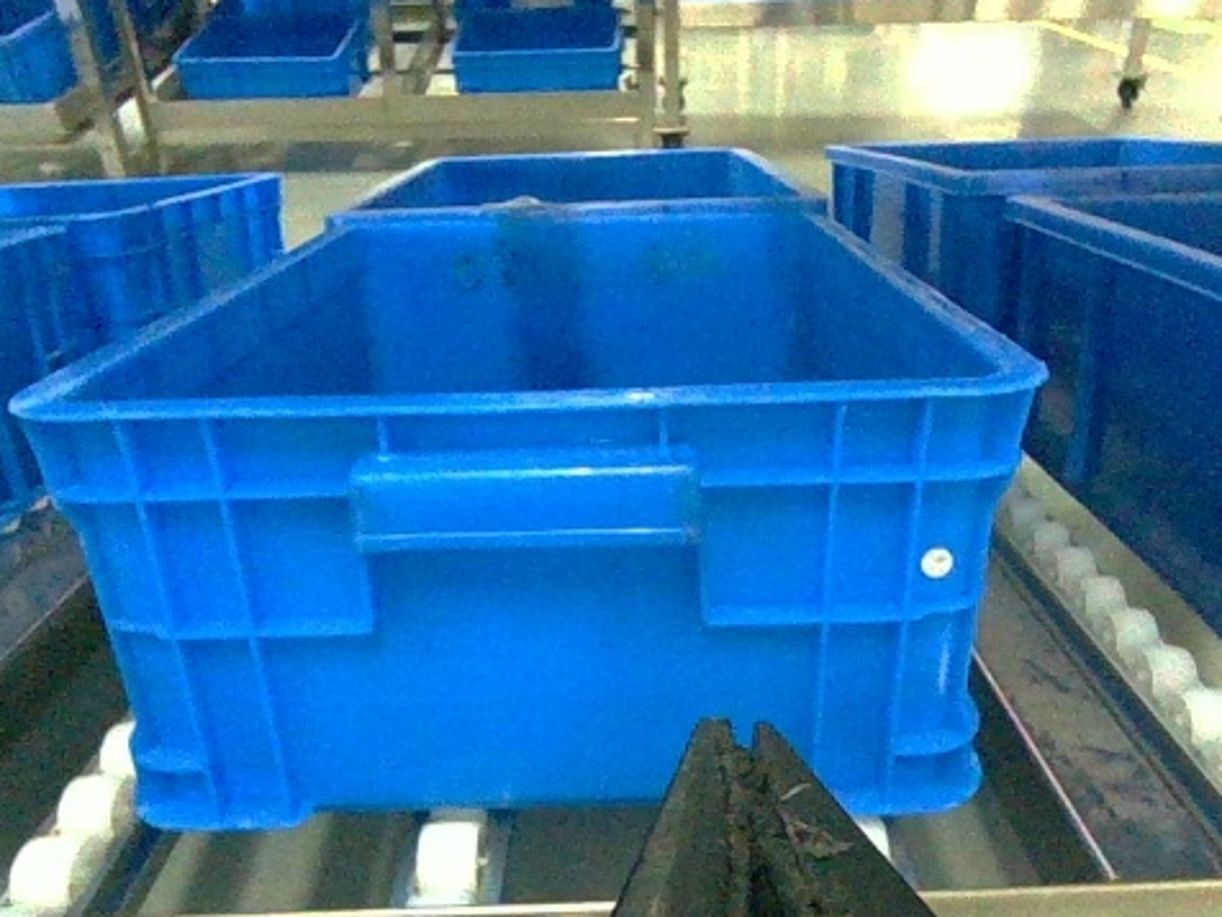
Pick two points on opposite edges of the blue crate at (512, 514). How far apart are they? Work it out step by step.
Actual size ≈ 28.8 cm
Edges: (75, 525), (994, 503)
Size in pixels = sqrt((994 - 75)^2 + (525 - 503)^2) = 919 px
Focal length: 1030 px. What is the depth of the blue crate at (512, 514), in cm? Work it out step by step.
Distance = focal length * actual size / size in pixels = 1030 * 28.8 / 919 = 32.3 cm
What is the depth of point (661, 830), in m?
0.081
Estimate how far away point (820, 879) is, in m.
0.075
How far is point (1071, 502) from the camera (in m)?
0.676
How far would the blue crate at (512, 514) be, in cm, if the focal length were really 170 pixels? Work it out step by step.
Distance = focal length * actual size / size in pixels = 170 * 28.8 / 919 = 5.3 cm
